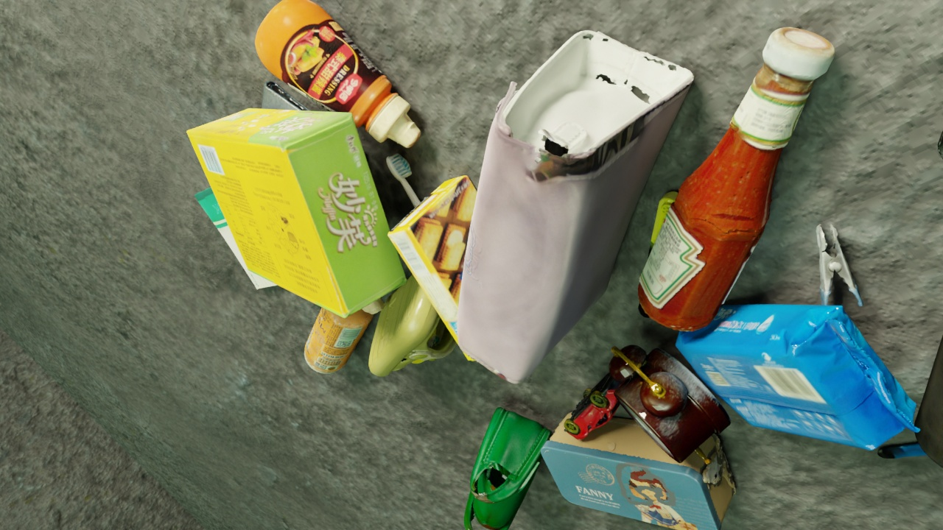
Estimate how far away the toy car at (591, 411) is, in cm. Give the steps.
Edge pixels: (618, 382), (567, 433)
Real span ≈ 6.6 cm
Span in the image = √((618 − 567)² + (433 − 382)²) = 72 px
Focal length ≈ 680 px
Distance = focal length × real span ÷ span in the image = 680 × 6.6 ÷ 72 = 62.3 cm
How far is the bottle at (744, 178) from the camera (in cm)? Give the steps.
Edge pixels: (817, 34), (656, 323)
Real span ≈ 20.8 cm
Span in the image = √((817 − 656)² + (323 − 34)²) = 331 px
Distance = focal length × real span ÷ span in the image = 680 × 20.8 ÷ 331 = 42.7 cm
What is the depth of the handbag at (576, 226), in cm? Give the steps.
Edge pixels: (617, 39), (481, 364)
Real span ≈ 23.8 cm
Span in the image = √((617 − 481)² + (364 − 39)²) = 352 px
Distance = focal length × real span ÷ span in the image = 680 × 23.8 ÷ 352 = 46.0 cm
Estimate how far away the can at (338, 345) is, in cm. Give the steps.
Edge pixels: (357, 311), (325, 373)
Real span ≈ 8.5 cm
Span in the image = √((357 − 325)² + (373 − 311)²) = 70 px
Distance = focal length × real span ÷ span in the image = 680 × 8.5 ÷ 70 = 82.6 cm
